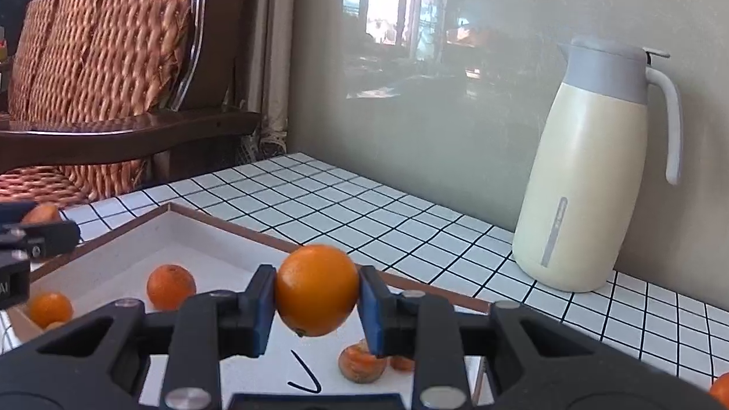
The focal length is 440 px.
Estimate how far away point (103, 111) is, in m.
0.876
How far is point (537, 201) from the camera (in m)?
0.433
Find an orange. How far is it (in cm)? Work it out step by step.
Position in the image: (318, 290)
Opposite edges: (317, 244), (317, 335)
Size in pixels = 335 - 244 = 91 px
Physical size ≈ 2.9 cm
Depth = focal length × physical size / size in pixels = 440 × 2.9 / 91 = 14.0 cm
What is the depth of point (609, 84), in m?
0.358
